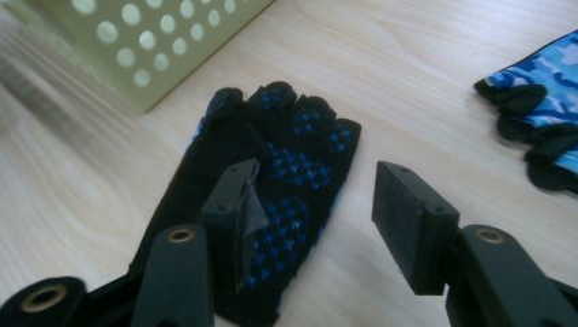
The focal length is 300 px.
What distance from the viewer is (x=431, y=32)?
0.619 feet

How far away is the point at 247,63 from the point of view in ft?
0.647

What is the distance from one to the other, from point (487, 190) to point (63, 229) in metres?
0.214

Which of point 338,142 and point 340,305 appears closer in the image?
point 340,305

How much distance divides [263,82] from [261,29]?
52 millimetres

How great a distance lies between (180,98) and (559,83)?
209mm

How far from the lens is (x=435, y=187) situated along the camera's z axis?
0.140 m

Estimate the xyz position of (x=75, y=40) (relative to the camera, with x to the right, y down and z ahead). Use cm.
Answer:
(-9.8, -5.7, 13.5)

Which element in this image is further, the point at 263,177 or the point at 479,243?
the point at 263,177

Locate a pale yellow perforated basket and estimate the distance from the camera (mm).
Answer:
(157, 41), 165 mm

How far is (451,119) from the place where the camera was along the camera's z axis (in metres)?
0.156

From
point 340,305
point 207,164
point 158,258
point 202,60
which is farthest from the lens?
point 202,60

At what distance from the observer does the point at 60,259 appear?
0.148 metres

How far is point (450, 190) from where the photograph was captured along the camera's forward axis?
0.138 meters

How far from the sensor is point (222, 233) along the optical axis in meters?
0.070

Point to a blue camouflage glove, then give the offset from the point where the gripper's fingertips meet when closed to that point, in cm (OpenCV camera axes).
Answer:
[544,75], offset (12.2, -5.1, 3.8)

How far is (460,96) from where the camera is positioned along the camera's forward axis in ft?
0.533

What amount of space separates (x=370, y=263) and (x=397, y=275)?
1.2 cm

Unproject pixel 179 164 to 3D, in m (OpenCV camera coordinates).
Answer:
(-0.061, 0.000, 0.166)
